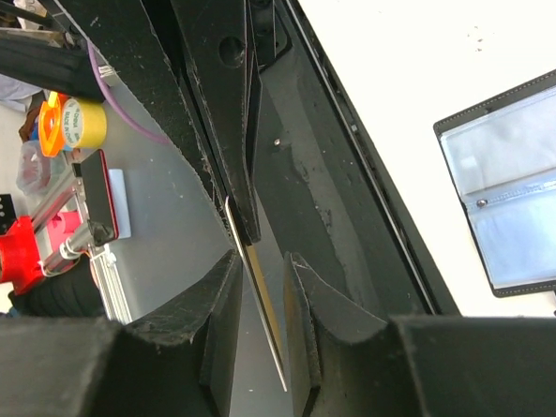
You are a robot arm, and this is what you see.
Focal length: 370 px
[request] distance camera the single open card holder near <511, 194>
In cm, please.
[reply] The distance between the lens and the single open card holder near <511, 194> is 29.7 centimetres.
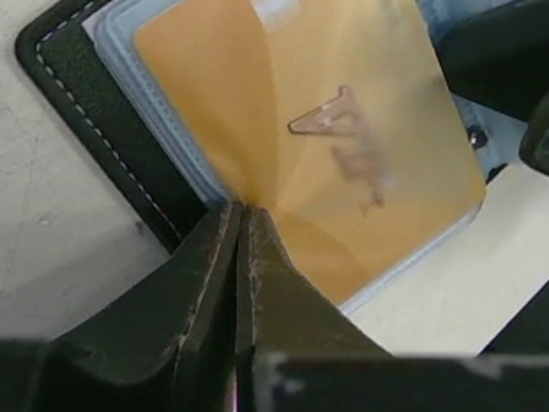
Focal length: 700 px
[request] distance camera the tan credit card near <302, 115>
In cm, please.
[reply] The distance between the lens and the tan credit card near <302, 115> is 15.1 centimetres.
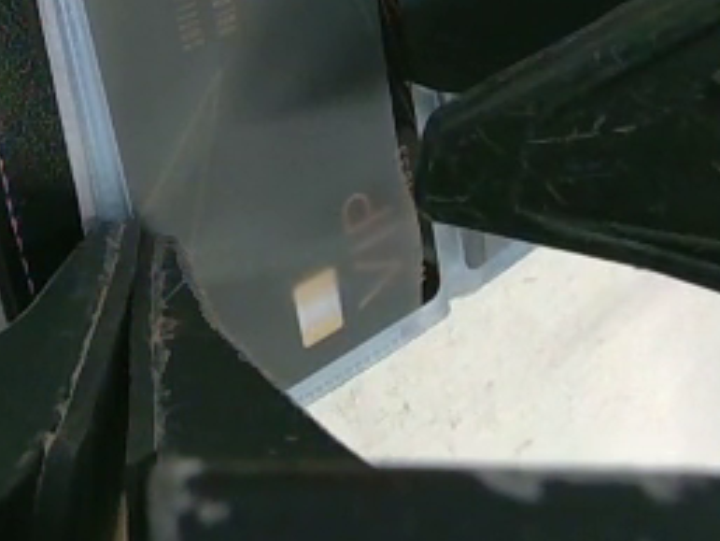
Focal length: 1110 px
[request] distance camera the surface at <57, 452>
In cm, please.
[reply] The distance between the lens and the surface at <57, 452> is 7.6 centimetres.
